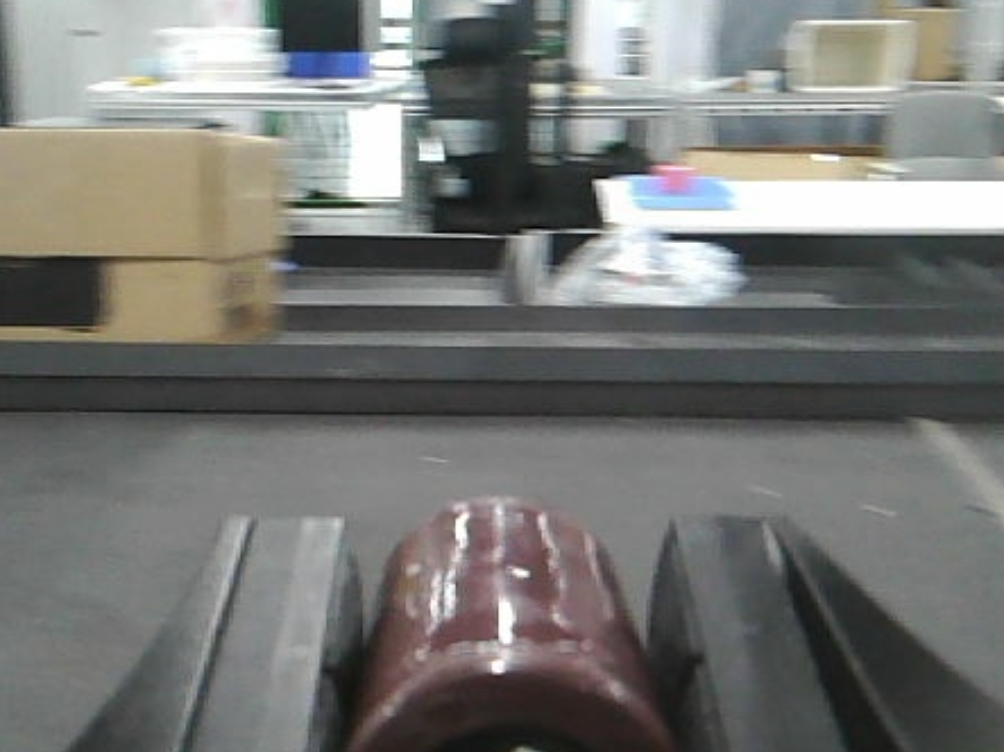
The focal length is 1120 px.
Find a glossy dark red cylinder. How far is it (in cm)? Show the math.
Location: (506, 660)
Opposite edges: (361, 686), (651, 686)
Size in the image = 651 − 361 = 290 px
Physical size ≈ 2.3 cm
Depth = focal length × physical size ÷ size in the image = 1120 × 2.3 ÷ 290 = 8.9 cm
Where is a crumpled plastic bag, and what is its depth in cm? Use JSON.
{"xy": [642, 268], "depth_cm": 174.4}
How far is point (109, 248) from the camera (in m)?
1.104
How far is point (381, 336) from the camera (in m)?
1.343
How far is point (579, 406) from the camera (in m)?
1.103
